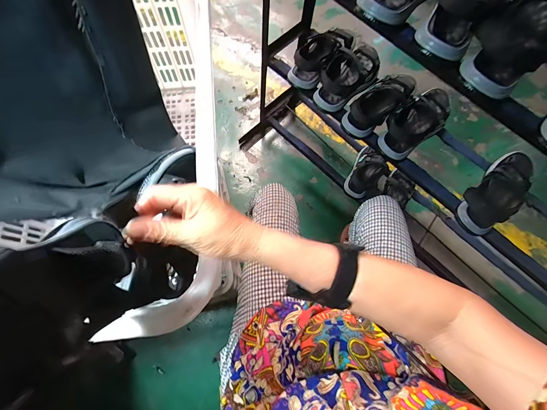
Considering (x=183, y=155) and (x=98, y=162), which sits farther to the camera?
(x=98, y=162)

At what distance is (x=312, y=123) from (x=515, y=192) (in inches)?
32.44

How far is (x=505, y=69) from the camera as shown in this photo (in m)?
0.434

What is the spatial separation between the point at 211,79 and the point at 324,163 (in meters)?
0.695

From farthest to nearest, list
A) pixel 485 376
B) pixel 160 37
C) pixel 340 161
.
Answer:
pixel 340 161 > pixel 160 37 > pixel 485 376

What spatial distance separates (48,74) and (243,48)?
1199 millimetres

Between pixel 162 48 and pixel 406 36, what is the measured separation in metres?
0.681

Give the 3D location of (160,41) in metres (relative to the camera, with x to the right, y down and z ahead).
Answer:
(-0.335, -0.483, 0.790)

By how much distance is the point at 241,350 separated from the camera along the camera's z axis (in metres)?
0.450

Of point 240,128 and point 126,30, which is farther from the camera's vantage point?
point 240,128

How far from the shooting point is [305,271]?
0.266 metres

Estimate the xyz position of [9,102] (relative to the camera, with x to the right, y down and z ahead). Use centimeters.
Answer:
(-37.9, -14.8, 38.4)

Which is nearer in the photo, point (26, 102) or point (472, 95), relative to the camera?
point (26, 102)

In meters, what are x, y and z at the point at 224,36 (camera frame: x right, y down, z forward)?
(-0.265, -0.906, 1.438)

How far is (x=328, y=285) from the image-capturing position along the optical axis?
26.9 cm

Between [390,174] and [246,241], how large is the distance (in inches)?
38.56

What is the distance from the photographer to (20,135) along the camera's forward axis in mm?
406

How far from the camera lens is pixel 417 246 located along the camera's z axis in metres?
1.025

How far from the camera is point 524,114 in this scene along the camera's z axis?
48.1 cm

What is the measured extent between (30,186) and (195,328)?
70.1cm

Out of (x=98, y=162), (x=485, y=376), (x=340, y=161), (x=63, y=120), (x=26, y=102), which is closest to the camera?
(x=485, y=376)

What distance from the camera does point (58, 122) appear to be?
0.446 meters

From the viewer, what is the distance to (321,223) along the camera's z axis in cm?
111.3
